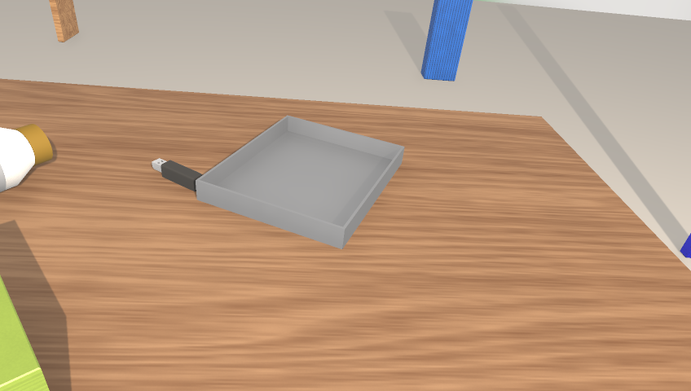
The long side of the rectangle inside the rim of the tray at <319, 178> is 14.0 cm.
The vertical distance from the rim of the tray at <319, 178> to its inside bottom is 1.5 cm.
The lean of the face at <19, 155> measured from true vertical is 15 deg.
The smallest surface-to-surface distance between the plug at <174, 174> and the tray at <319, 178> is 0.6 cm.
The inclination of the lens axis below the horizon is 33 deg.
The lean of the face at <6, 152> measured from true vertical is 30 deg.
